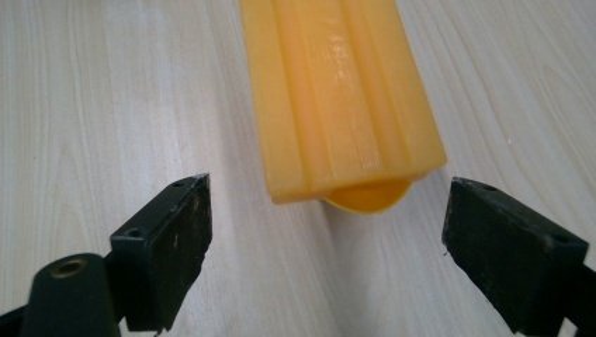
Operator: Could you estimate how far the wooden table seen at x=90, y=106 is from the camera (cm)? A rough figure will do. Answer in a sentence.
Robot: The distance between the camera and the wooden table seen at x=90, y=106 comes out to 22 centimetres.
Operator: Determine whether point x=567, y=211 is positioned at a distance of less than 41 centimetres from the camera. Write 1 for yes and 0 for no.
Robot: 1
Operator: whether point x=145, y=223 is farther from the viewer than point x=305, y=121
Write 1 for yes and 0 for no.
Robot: 0
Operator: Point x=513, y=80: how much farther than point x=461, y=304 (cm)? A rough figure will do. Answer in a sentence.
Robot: The front-to-back separation from point x=461, y=304 back to point x=513, y=80 is 4 centimetres.
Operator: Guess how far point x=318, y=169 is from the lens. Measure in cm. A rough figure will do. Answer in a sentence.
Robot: The z-distance from the camera to point x=318, y=169 is 12 centimetres.
